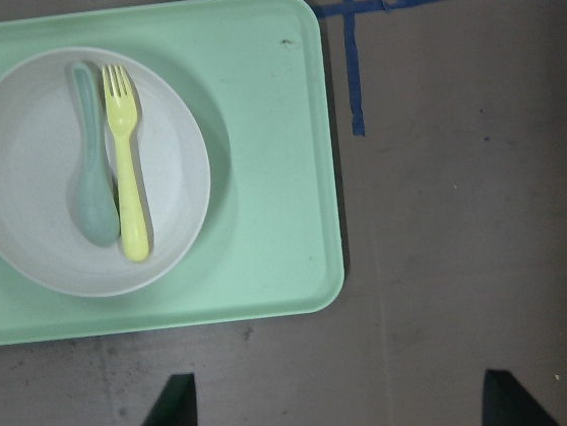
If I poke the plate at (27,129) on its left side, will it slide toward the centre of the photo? Yes
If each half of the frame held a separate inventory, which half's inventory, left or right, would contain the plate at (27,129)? Left
